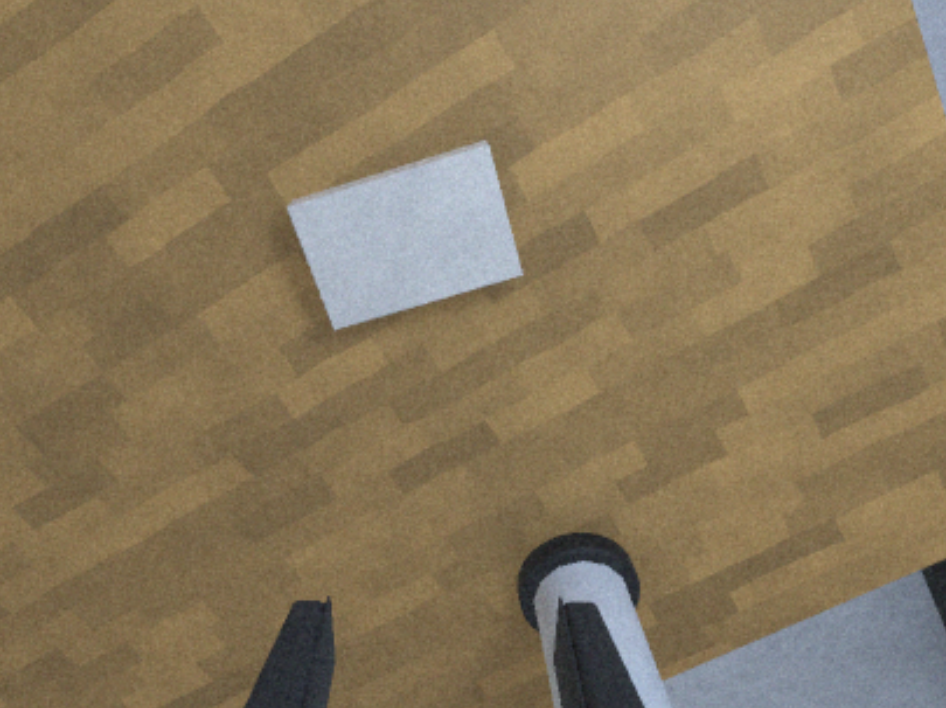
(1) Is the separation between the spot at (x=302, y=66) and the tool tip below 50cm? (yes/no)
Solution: Yes.
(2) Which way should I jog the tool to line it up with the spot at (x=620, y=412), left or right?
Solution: Right.
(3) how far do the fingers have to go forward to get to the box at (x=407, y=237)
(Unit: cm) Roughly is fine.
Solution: 29cm.
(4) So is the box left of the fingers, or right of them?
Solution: Left.
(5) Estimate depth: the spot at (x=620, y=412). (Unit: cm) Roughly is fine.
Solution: 49cm.
